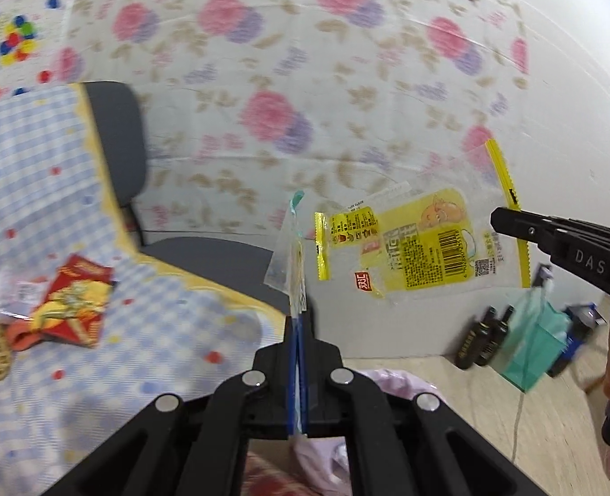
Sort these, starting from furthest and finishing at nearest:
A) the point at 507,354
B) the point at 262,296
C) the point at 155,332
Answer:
the point at 507,354
the point at 262,296
the point at 155,332

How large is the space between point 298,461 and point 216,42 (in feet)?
2.556

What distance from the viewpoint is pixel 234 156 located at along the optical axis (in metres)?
0.561

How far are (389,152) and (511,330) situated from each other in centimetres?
82.0

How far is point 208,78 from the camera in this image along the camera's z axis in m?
0.483

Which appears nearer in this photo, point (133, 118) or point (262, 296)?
point (262, 296)

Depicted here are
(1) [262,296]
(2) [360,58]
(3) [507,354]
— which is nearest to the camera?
(1) [262,296]

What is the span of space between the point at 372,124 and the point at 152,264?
0.501 metres

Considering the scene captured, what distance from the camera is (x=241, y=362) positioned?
241 mm

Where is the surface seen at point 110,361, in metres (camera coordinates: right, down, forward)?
(-0.196, 0.113, 0.208)

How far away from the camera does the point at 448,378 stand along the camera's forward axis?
74.0cm

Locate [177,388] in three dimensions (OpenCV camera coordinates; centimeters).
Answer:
(-11.1, 12.3, 19.9)

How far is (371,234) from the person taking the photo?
26.8 cm

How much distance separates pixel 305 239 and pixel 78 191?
19.55 inches

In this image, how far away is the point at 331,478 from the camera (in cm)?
28.5

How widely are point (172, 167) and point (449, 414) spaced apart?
661 millimetres

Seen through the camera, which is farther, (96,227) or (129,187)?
(129,187)

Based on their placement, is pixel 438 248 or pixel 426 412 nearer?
pixel 426 412

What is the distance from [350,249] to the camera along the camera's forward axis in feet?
0.936

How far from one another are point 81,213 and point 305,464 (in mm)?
531

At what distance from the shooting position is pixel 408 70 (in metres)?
0.469

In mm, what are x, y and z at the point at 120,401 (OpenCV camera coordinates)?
(-158, 131, 169)

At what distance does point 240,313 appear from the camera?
11.82 inches
